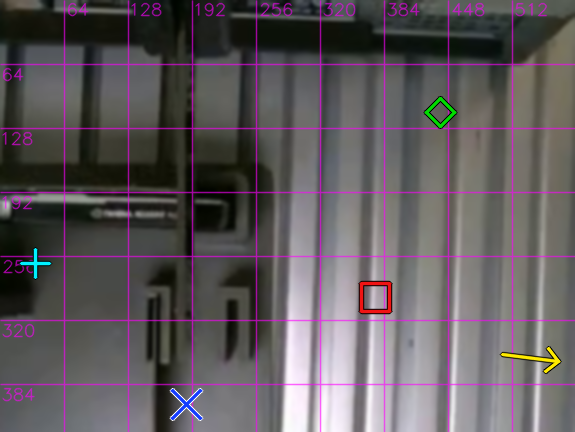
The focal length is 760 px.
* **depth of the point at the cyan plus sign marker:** 363 millimetres.
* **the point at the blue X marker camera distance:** 358 millimetres.
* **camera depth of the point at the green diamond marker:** 370 millimetres.
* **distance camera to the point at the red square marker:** 366 millimetres.
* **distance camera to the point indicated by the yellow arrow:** 362 millimetres.
